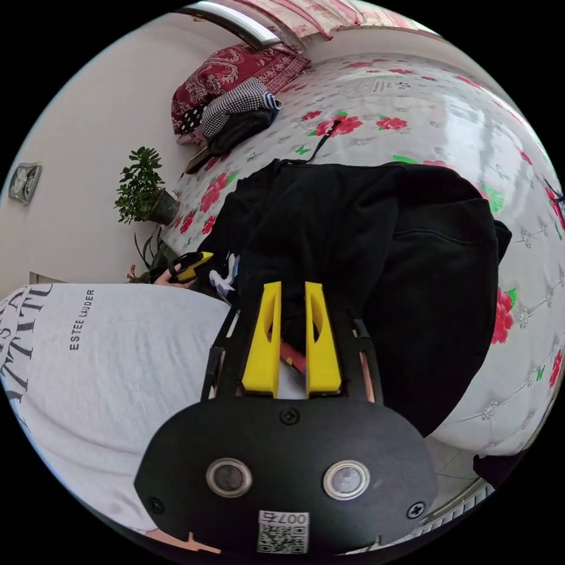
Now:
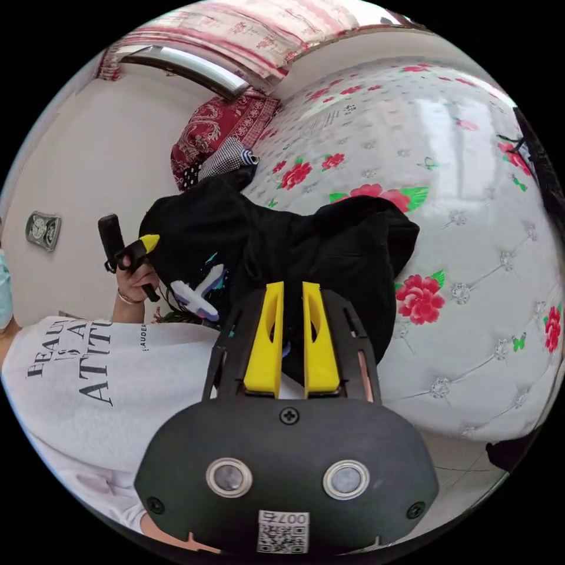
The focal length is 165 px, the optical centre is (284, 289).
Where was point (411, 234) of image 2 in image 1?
[503, 239]
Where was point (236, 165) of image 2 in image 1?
[254, 105]
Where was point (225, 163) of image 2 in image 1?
[242, 100]
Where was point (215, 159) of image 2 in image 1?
[229, 96]
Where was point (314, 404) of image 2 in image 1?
on the gripper
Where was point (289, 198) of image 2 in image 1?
[331, 147]
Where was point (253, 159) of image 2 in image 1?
[277, 103]
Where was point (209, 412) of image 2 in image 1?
on the gripper
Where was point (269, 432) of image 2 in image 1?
on the gripper
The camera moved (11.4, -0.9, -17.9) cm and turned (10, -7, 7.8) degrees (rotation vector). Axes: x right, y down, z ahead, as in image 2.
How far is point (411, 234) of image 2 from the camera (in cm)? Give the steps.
Match in image 1: (503, 239)
Lens distortion: too large to triangulate
Depth ≈ 25.7 cm
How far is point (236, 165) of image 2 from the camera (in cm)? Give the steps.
Match in image 1: (254, 105)
Lens distortion: too large to triangulate
Depth ≈ 88.0 cm
